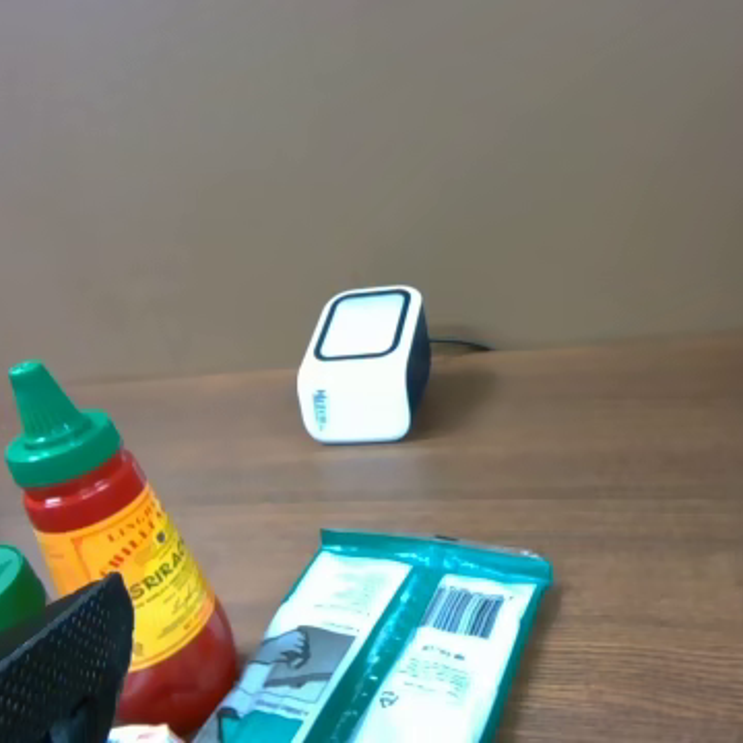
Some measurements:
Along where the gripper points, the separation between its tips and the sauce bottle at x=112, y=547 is 14.0 centimetres.
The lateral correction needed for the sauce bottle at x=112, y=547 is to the left.
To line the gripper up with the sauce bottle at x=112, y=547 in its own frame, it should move 13.8 centimetres to the left and 10.4 centimetres down.
